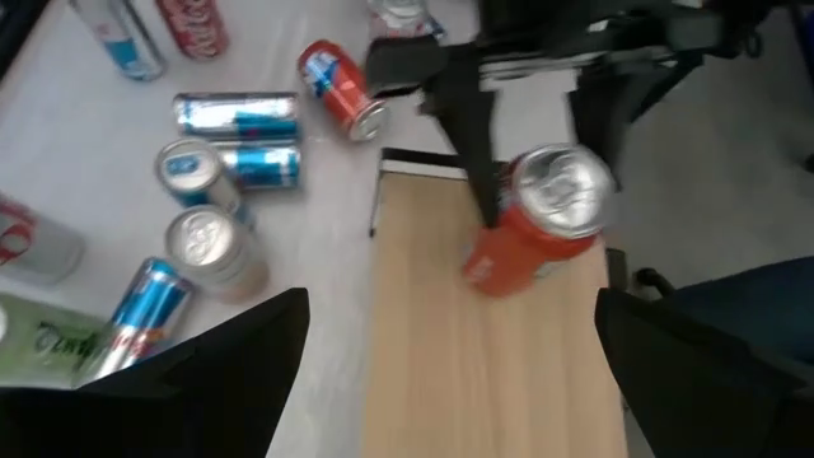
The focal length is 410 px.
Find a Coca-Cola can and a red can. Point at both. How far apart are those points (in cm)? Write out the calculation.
Coca-Cola can: pixel (41, 246), depth: about 37.0 cm
Red can: pixel (332, 75), depth: about 47.9 cm
Gap in the image plane: about 31.3 cm
Depth gap = 47.9 - 37.0 = 10.9 cm
Straight-line distance = sqrt(gap in the image plane^2 + depth gap^2) = sqrt(31.3^2 + 10.9^2) = 33.1 cm
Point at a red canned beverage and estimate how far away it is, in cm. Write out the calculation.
Position in the image: (555, 180)
Opposite edges: (501, 207), (593, 244)
Apparent size = sqrt((593 - 501)^2 + (244 - 207)^2) = 99 px
Physical size: about 5.0 cm
Depth = focal length * physical size / apparent size = 410 * 5.0 / 99 = 20.7 cm
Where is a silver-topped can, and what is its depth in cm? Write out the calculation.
Position in the image: (191, 172)
Opposite edges: (179, 202), (227, 175)
Apparent size = sqrt((227 - 179)^2 + (202 - 175)^2) = 55 px
Physical size: about 4.4 cm
Depth = focal length * physical size / apparent size = 410 * 4.4 / 55 = 32.8 cm
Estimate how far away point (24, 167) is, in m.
0.451
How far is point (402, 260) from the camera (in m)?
0.323
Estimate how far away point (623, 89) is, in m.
0.211
